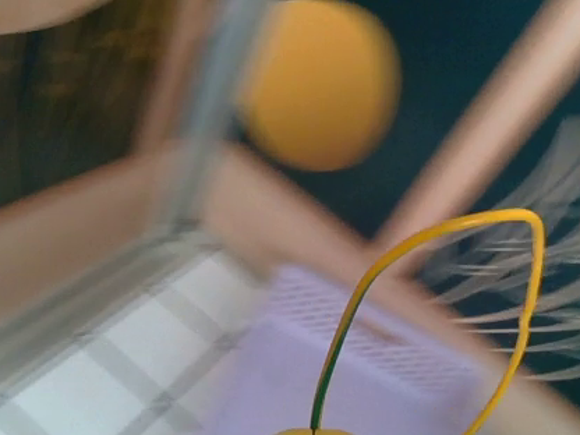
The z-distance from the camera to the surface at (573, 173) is 47 centimetres.
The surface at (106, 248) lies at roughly 62 centimetres from the camera.
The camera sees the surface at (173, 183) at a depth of 68 centimetres.
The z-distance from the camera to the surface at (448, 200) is 54 centimetres.
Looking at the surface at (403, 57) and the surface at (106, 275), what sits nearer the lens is the surface at (403, 57).
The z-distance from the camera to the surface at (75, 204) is 55 centimetres.
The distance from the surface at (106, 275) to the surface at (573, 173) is 47 centimetres.
